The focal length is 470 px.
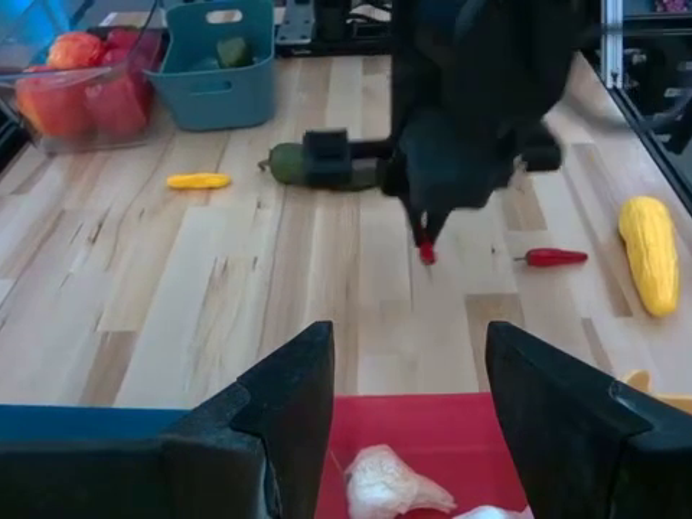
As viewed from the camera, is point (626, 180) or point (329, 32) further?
point (329, 32)

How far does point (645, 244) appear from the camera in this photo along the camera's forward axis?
372mm

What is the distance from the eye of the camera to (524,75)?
0.21 m

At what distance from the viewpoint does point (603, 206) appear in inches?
17.56

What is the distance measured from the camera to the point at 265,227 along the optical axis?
45.4 centimetres

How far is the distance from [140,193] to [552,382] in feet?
1.64

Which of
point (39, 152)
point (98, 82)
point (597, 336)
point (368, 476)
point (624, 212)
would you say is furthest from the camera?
point (39, 152)

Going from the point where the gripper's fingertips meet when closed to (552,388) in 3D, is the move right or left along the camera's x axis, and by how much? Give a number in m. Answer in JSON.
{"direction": "right", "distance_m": 0.018}

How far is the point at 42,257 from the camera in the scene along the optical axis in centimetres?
44.3

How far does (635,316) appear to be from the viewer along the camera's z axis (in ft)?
1.18

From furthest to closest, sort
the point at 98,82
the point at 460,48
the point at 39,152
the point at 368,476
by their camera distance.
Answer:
the point at 39,152, the point at 98,82, the point at 368,476, the point at 460,48

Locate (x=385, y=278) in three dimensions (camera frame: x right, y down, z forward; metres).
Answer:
(0.035, 0.017, 0.402)

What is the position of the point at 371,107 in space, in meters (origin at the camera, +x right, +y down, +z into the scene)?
(0.032, -0.191, 0.587)

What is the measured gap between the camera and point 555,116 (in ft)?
1.82

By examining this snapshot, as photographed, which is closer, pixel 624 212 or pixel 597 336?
pixel 597 336

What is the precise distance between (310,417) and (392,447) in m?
0.23

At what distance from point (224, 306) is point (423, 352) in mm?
167

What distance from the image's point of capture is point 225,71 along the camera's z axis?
50.4 centimetres

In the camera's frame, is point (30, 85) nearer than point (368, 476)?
No

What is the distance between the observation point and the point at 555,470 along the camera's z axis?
0.239 ft

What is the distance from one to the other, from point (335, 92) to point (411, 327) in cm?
37.5

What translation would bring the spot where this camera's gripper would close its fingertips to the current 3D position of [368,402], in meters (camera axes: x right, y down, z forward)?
(-0.003, 0.060, 0.151)

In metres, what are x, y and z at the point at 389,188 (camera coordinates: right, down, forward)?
(0.031, -0.050, 0.328)

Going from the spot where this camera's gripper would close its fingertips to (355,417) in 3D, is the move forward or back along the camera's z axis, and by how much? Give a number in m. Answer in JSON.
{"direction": "forward", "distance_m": 0.160}

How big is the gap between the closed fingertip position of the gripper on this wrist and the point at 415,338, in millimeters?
258

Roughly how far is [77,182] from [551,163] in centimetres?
47.7

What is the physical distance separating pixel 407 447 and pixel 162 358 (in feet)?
0.65
